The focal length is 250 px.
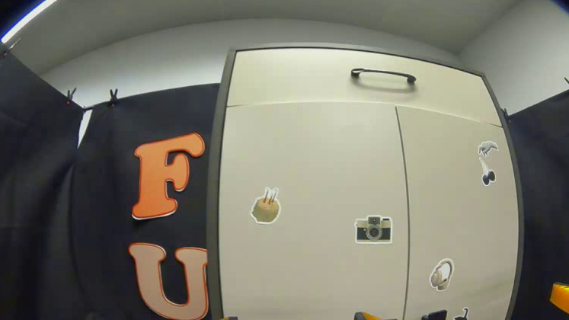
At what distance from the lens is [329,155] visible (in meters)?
0.34

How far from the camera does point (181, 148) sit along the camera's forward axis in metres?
0.77

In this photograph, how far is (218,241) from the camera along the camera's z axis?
0.977 ft

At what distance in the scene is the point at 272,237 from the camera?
0.30m

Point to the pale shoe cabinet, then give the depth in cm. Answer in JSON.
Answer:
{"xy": [312, 265], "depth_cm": 28.3}

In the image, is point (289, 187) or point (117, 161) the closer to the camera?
point (289, 187)

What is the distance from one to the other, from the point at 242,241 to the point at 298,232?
75mm

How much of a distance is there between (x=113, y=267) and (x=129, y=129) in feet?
1.84

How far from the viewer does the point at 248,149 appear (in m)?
0.34

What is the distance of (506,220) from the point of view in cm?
29.0

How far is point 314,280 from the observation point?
27.5cm

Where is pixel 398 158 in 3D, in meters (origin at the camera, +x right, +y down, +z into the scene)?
(0.167, -0.009, 0.333)

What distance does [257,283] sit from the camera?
27.6 cm

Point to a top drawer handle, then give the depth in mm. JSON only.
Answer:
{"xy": [382, 74], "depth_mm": 411}

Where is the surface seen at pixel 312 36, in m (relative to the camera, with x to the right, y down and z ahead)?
(0.151, -0.855, 1.293)

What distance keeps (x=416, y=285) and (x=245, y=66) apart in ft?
1.63

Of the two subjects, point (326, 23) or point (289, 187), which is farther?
point (326, 23)

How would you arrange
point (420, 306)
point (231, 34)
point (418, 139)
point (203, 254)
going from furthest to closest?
point (231, 34), point (203, 254), point (418, 139), point (420, 306)

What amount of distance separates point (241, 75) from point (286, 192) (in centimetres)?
25.4
